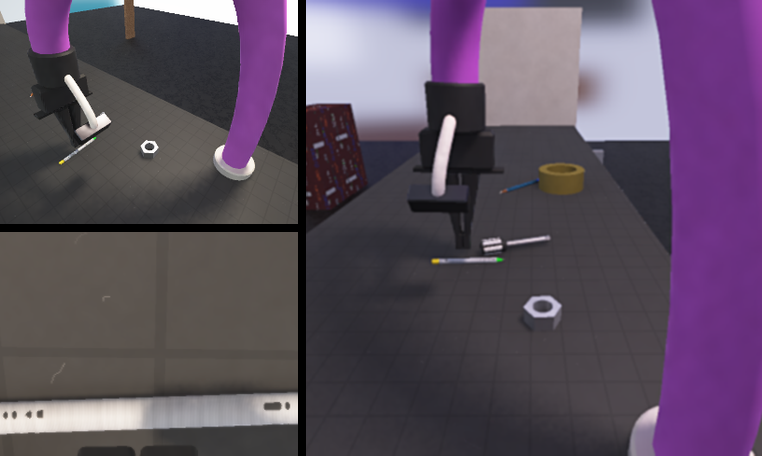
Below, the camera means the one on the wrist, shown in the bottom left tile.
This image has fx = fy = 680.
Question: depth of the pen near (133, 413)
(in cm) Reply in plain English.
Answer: The pen near (133, 413) is at a depth of 14.9 centimeters.

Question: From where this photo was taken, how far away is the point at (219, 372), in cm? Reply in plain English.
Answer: The depth of the point at (219, 372) is 15.2 centimeters.

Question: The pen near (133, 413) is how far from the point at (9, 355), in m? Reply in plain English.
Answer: Measured point to point, the point at (9, 355) and the pen near (133, 413) are 0.030 meters apart.

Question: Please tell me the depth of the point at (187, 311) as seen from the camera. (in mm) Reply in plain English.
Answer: The range from the camera to the point at (187, 311) is 144 millimeters.

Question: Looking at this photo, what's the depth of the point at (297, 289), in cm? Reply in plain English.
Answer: Looking through the camera, the point at (297, 289) is about 14.1 centimeters away.

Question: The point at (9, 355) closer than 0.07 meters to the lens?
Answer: no

